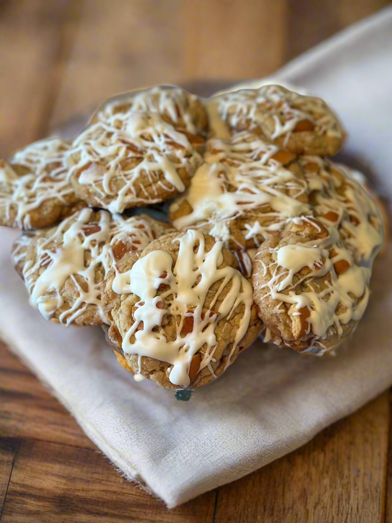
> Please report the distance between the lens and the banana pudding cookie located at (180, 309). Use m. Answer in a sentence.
Its depth is about 0.318m.
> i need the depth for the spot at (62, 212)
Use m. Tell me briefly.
Close to 0.363m.
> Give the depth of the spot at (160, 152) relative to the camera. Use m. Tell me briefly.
Approximately 0.356m.
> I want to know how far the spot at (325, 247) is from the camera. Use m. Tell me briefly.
0.339m from the camera.
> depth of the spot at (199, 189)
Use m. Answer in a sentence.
Its depth is about 0.360m.
